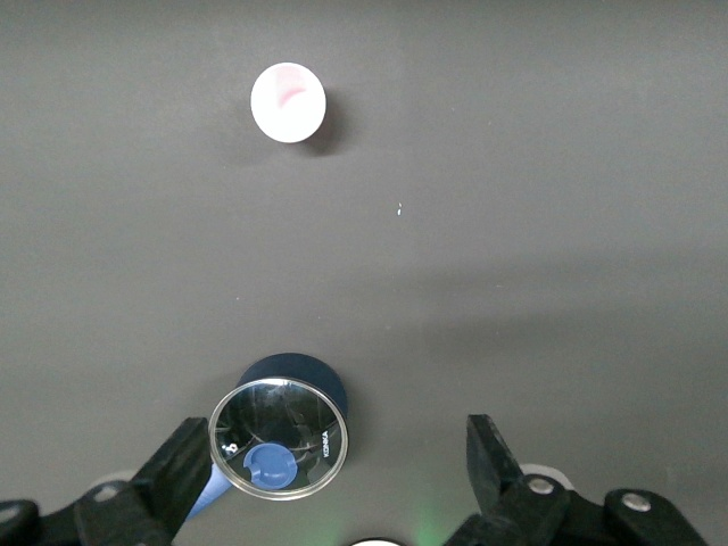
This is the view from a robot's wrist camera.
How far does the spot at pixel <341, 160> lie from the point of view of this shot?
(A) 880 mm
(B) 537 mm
(B)
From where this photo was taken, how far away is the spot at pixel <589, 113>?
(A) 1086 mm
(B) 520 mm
(B)
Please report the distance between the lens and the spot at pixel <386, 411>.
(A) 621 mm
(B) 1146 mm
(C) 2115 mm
(A)
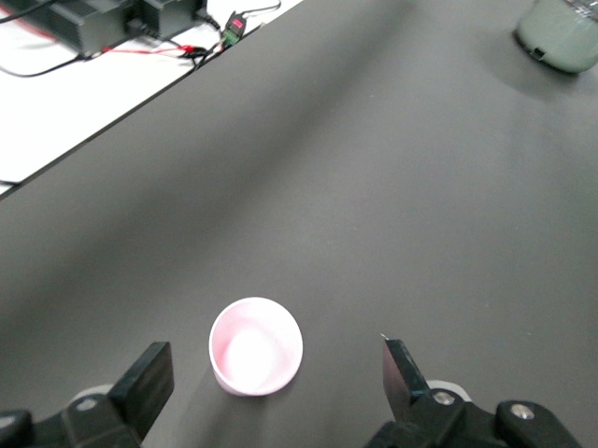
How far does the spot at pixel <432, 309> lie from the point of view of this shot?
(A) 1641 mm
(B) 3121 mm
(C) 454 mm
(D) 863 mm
(C)
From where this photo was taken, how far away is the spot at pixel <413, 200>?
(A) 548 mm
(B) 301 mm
(A)
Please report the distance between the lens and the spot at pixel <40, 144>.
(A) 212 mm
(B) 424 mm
(B)
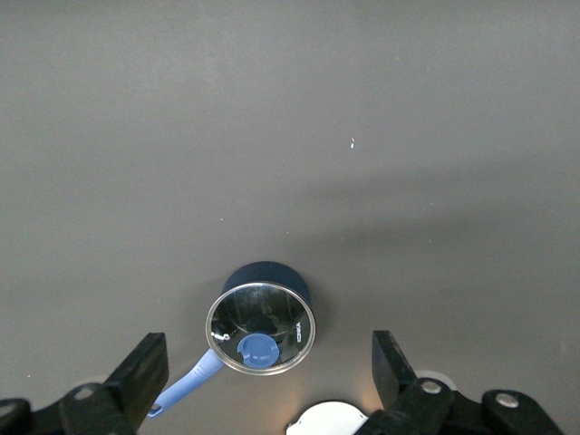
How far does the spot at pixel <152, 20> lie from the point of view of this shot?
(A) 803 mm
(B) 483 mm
(B)
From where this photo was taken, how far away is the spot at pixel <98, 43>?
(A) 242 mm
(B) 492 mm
(B)
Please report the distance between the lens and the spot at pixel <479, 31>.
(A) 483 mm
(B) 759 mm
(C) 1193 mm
(A)
